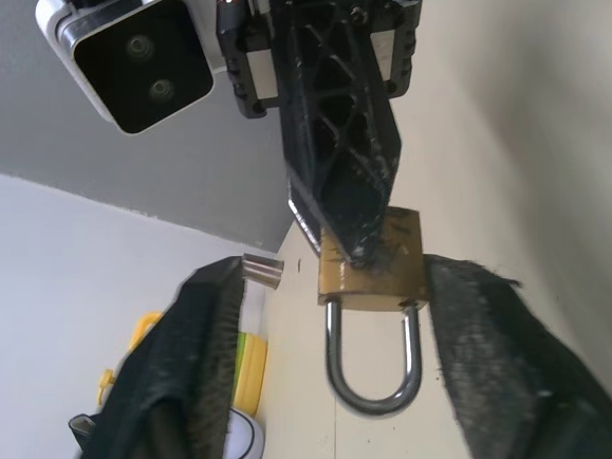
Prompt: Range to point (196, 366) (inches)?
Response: From the viewpoint of this photo, point (196, 366) is 2.4 in away.

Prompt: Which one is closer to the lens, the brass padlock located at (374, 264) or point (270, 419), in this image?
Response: Between the brass padlock located at (374, 264) and point (270, 419), the lens is nearest to the brass padlock located at (374, 264).

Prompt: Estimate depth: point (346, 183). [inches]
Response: Measured from the camera, point (346, 183) is 3.5 in away.

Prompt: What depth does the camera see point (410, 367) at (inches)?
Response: In this image, the depth of point (410, 367) is roughly 3.7 in.

